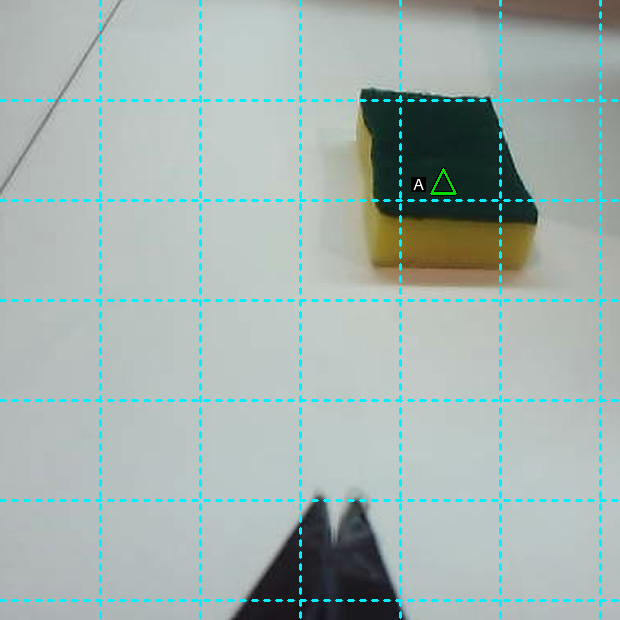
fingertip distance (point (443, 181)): 23.3 centimetres
